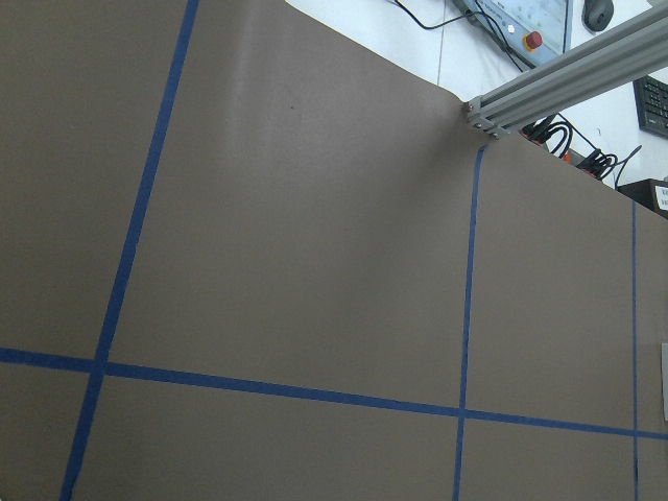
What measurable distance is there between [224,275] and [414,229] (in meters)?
0.241

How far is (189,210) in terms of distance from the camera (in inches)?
17.09

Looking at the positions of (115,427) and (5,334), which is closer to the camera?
(5,334)

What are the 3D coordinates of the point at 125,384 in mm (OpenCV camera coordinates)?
(-167, 105, 387)

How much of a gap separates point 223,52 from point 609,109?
0.948m

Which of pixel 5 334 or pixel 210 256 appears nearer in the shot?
pixel 5 334

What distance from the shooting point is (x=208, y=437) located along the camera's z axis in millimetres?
416

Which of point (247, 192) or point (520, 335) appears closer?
point (247, 192)

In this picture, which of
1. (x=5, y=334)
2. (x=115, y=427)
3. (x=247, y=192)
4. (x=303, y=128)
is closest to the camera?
(x=5, y=334)

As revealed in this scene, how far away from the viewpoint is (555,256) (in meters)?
0.719

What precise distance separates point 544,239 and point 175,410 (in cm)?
55.6

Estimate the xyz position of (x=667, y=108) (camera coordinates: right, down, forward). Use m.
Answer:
(0.837, -0.365, 1.213)

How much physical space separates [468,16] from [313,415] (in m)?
0.731

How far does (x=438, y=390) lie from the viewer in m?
0.562

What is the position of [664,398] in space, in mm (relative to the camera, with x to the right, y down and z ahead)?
(569, 250, 832)

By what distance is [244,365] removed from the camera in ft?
1.450

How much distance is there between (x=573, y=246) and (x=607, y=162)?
0.908 ft

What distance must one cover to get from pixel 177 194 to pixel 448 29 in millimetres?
613

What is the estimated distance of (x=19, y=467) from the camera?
1.124 ft

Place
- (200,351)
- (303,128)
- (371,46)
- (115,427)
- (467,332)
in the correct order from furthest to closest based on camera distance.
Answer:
1. (371,46)
2. (467,332)
3. (303,128)
4. (200,351)
5. (115,427)

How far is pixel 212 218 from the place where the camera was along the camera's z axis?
444 mm

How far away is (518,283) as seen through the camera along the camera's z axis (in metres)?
0.664

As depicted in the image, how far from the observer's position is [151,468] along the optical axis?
38.9 centimetres
